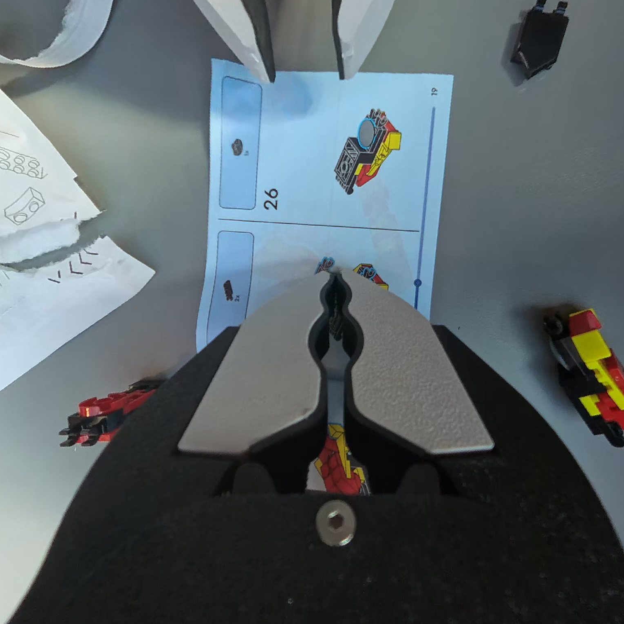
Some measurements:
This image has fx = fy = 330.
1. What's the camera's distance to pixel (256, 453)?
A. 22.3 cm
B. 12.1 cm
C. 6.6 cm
C. 6.6 cm
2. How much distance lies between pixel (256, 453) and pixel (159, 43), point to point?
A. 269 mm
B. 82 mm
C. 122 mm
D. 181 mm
D. 181 mm
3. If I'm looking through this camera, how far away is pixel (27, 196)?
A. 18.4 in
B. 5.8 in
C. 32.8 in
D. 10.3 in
B. 5.8 in
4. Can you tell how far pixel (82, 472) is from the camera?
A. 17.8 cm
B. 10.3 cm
A. 17.8 cm
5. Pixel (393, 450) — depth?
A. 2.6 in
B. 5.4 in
A. 2.6 in
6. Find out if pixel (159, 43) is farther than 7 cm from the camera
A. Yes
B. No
A. Yes
